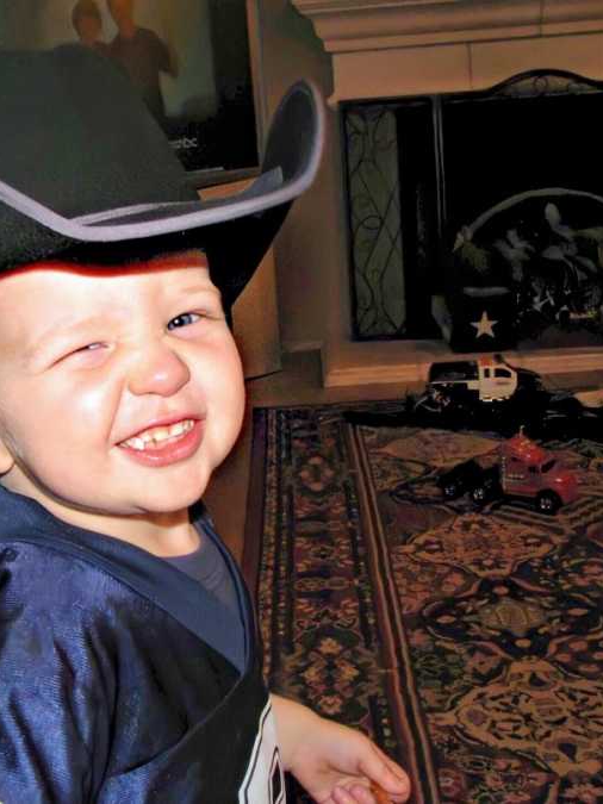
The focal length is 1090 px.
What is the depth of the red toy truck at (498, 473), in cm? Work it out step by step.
Edge pixels: (438, 476), (577, 492)
True span ~ 32.4 cm
Apparent span = sqrt((577 - 438)**2 + (492 - 476)**2) = 140 px
Depth = focal length * true span / apparent span = 1090 * 32.4 / 140 = 252.3 cm
